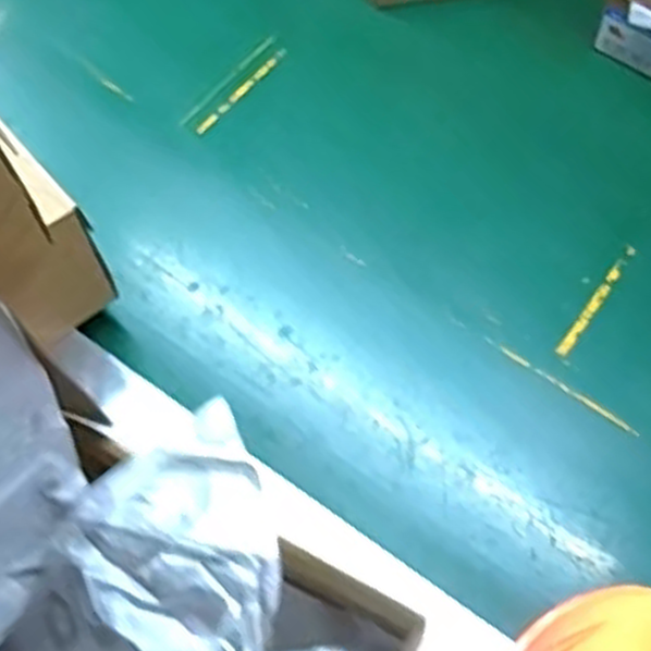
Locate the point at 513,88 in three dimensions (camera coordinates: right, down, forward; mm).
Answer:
(176, -221, 793)

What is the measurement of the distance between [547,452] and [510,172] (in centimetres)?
25.7

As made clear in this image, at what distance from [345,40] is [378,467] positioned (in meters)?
0.420

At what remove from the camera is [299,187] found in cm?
75.3

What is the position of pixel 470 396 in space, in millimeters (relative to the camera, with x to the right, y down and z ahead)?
(110, 53, 652)

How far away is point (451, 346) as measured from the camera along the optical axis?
0.671 metres

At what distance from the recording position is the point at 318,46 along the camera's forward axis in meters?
0.820

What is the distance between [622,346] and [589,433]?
0.252ft

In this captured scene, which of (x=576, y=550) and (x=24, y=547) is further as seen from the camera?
(x=576, y=550)

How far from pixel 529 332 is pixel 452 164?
17.8cm

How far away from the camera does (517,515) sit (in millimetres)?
610

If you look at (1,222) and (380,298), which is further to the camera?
(380,298)

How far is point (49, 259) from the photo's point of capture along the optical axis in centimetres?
57.1

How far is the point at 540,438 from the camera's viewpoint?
636 millimetres

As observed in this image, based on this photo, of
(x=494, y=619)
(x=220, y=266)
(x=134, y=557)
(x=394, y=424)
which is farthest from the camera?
(x=220, y=266)

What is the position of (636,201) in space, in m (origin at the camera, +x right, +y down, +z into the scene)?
(0.266, -0.106, 0.721)

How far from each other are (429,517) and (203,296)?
9.71 inches

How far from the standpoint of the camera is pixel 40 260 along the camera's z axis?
0.561 meters

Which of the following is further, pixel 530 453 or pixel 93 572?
pixel 530 453

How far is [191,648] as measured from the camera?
16.80 inches

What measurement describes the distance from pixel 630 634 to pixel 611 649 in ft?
0.055

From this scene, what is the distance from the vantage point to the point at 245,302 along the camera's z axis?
0.702 meters

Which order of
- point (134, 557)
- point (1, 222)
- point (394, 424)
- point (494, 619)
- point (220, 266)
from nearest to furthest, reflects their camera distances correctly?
point (134, 557)
point (1, 222)
point (494, 619)
point (394, 424)
point (220, 266)
